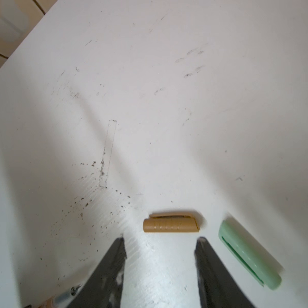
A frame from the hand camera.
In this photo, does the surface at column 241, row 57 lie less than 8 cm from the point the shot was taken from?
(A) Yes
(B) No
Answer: (B) No
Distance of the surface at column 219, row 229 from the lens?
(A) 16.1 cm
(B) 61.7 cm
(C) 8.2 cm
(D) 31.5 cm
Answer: (A) 16.1 cm
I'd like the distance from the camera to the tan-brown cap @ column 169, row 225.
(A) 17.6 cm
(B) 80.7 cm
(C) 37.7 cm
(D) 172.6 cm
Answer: (A) 17.6 cm
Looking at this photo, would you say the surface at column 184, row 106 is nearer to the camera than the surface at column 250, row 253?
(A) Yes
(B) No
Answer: (B) No
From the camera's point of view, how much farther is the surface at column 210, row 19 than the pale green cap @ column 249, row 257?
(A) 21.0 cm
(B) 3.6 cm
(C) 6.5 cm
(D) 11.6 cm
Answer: (C) 6.5 cm
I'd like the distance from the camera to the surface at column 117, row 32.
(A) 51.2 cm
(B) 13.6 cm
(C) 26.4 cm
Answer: (C) 26.4 cm
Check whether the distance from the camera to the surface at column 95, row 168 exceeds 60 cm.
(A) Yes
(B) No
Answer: (B) No
